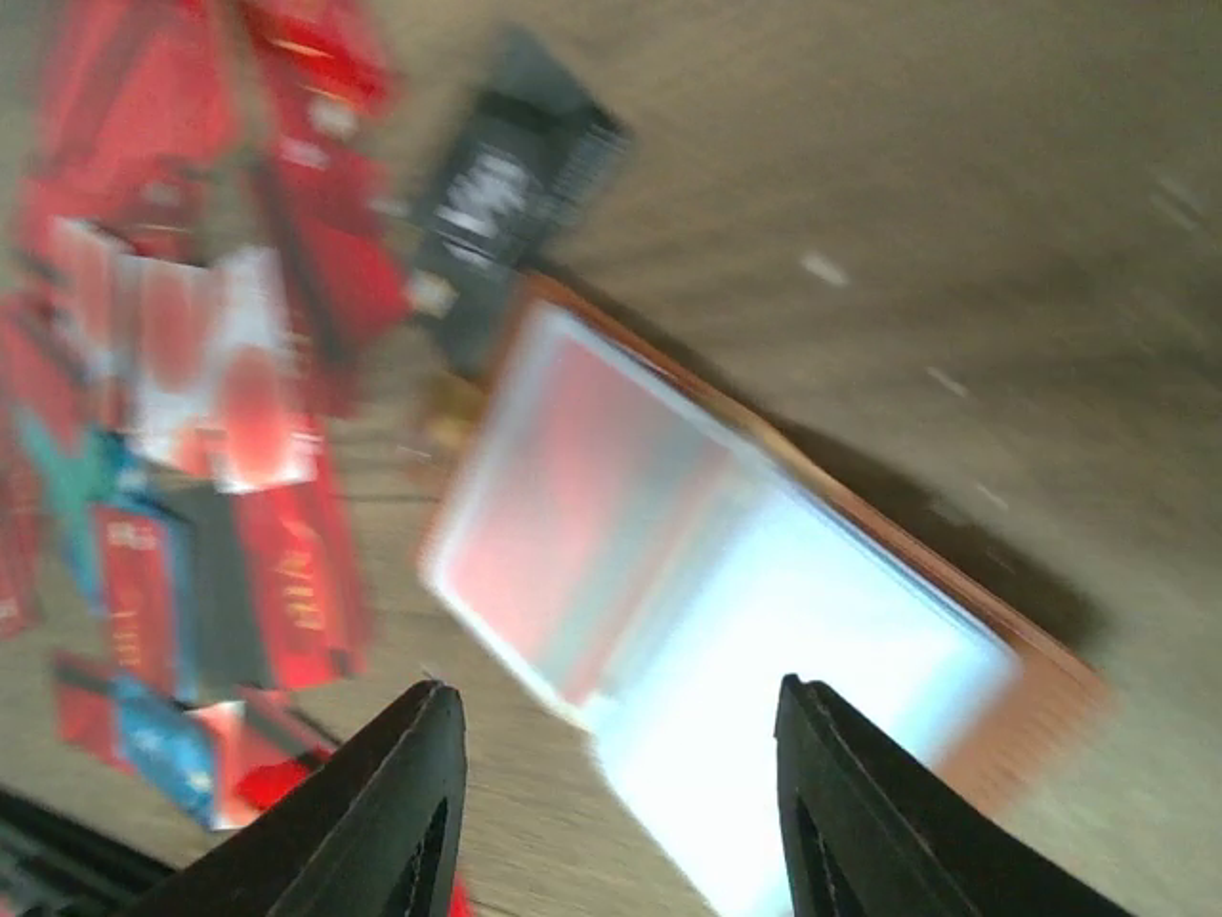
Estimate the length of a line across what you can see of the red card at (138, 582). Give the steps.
Actual span ≈ 8.4 cm
Edge pixels: (129, 512), (153, 687)
Span in pixels = √((153 - 129)² + (687 - 512)²) = 177 px
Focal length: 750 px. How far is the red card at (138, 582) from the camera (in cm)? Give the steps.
Distance = focal length × actual span / span in pixels = 750 × 8.4 / 177 = 35.6 cm
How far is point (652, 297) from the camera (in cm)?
18.6
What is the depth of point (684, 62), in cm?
17.5
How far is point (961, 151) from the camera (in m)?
0.146
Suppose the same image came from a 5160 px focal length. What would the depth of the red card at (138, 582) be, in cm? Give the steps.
Distance = focal length × actual span / span in pixels = 5160 × 8.4 / 177 = 244.9 cm
